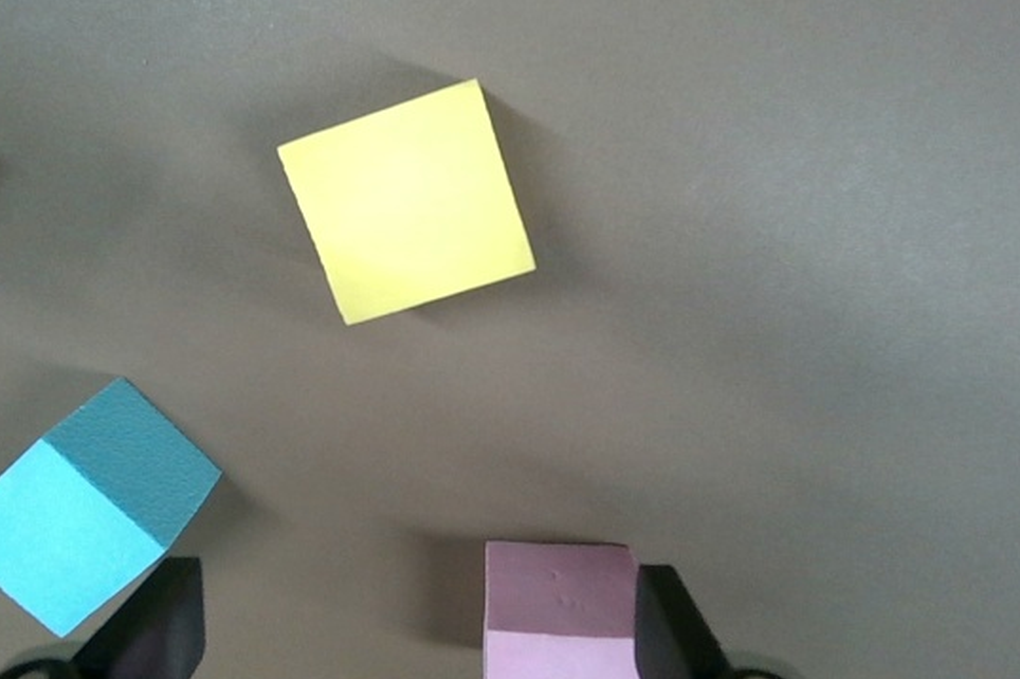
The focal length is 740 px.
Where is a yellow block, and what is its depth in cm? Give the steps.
Location: (404, 201)
Edges: (310, 234), (507, 173)
Size in the image = sqrt((507 - 310)^2 + (234 - 173)^2) = 206 px
Physical size: about 6.4 cm
Depth = focal length * physical size / size in the image = 740 * 6.4 / 206 = 23.0 cm
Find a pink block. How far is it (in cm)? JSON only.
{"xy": [565, 647], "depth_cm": 26.9}
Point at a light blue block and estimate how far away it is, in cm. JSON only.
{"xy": [72, 507], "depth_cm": 26.0}
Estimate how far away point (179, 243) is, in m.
0.29
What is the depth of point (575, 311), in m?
0.29
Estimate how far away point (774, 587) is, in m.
0.32
